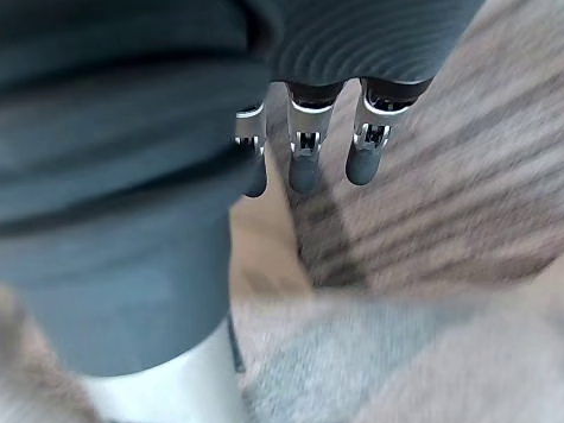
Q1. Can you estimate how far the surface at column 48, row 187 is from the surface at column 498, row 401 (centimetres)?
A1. It's about 9.2cm.

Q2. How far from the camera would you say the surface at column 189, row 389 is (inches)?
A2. Close to 2.4in.

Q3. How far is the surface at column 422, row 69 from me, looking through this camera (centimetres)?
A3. About 9.8cm.

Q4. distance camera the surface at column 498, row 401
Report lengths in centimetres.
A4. Its depth is about 7.6cm.

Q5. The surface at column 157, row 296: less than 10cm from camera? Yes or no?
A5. yes

